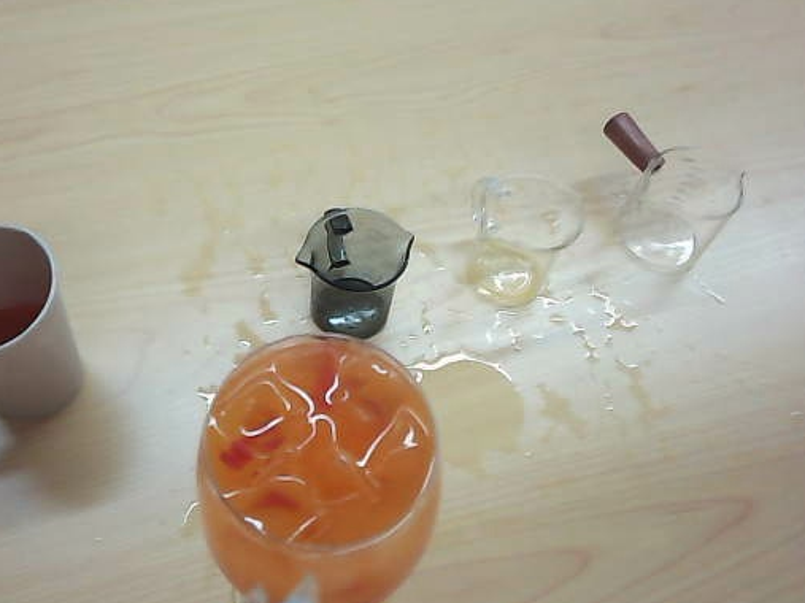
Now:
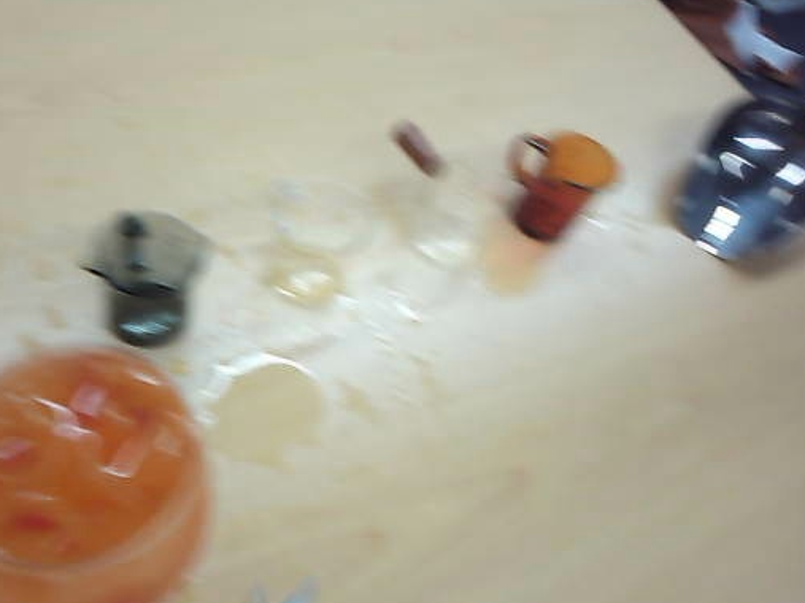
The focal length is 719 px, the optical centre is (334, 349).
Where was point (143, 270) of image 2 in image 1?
[347, 265]
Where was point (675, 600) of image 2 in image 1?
out of view
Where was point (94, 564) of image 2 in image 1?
[337, 547]
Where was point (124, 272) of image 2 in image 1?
[330, 266]
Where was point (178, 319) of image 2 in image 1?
[377, 315]
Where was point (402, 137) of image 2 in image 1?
[613, 131]
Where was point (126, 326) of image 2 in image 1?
[331, 318]
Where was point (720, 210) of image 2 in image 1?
out of view
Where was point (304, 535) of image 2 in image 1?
[499, 540]
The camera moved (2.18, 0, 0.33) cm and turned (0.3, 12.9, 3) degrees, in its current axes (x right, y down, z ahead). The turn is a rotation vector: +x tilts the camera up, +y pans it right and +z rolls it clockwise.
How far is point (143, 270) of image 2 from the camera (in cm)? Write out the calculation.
In image 1: (347, 265)
Lens distortion: small
Corrected for the turn = (347, 265) rotated by (-0.3, -12.9, -3) degrees = (179, 271)
Parallax in x = 179 − 143 = 36 px
Pixels from centre = 179 − 334 = -155 px
Depth = (focal length × move right − pixels from centre × move ahead) ÷ parallax = (719 × 2.18 − (-155) × 0.33) ÷ 36 = (1567.42 − (-51.15)) ÷ 36 = 1618.57 ÷ 36 = 45.0 cm
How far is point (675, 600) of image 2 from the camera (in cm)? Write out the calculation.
In image 1: out of view, so can't triangulate
Depth ≈ 42.4 cm
